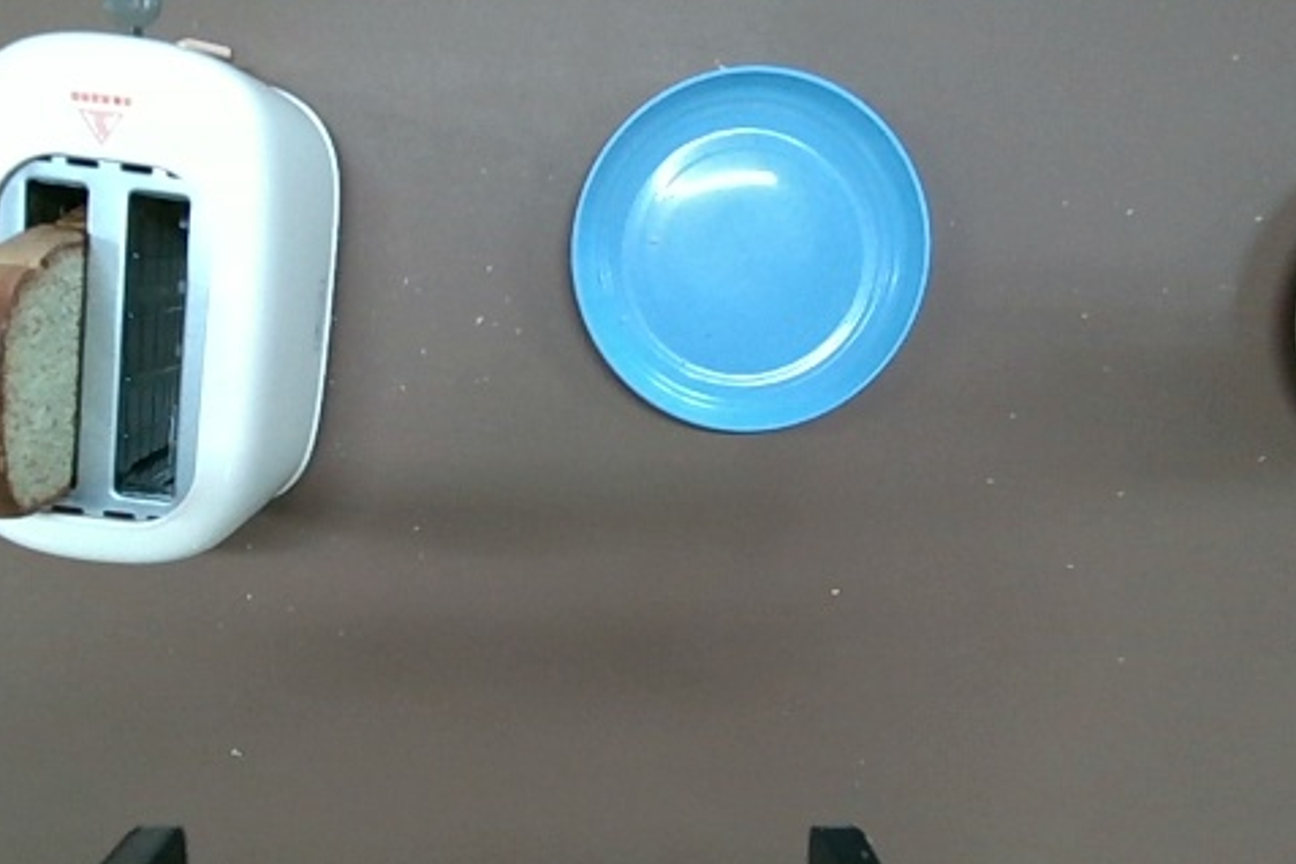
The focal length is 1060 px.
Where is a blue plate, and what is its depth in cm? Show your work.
Position in the image: (751, 235)
Edge pixels: (749, 69), (749, 430)
Span in pixels = 430 - 69 = 361 px
Real span ≈ 19.8 cm
Depth = focal length · real span / span in pixels = 1060 · 19.8 / 361 = 58.1 cm
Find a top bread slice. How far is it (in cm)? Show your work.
Position in the image: (12, 343)
Edge pixels: (5, 518), (19, 233)
Span in pixels = √((19 - 5)² + (518 - 233)²) = 285 px
Real span ≈ 10.8 cm
Depth = focal length · real span / span in pixels = 1060 · 10.8 / 285 = 40.2 cm
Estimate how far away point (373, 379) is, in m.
0.609
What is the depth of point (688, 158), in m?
0.585
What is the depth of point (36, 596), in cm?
62.5
